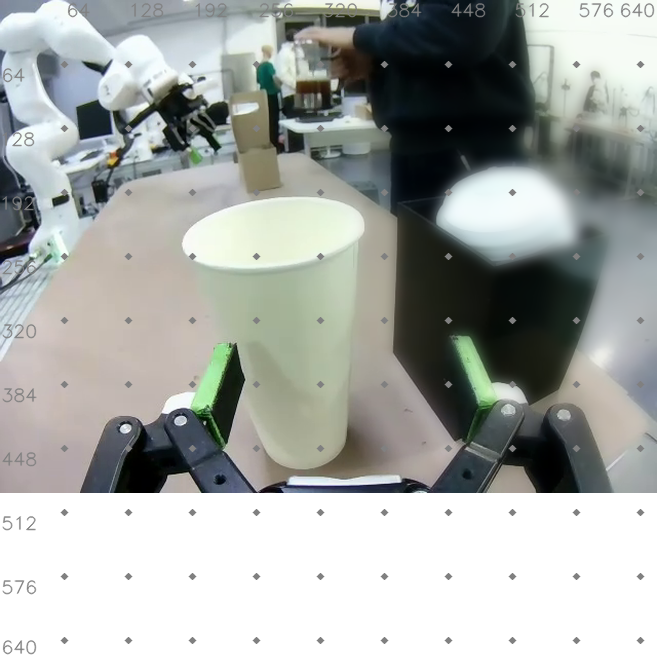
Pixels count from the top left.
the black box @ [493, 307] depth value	183mm
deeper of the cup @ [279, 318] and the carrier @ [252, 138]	the carrier
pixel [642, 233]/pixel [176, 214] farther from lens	pixel [642, 233]
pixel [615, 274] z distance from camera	2049mm
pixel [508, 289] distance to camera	182mm
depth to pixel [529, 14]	6059mm
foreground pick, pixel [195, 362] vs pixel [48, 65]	pixel [195, 362]
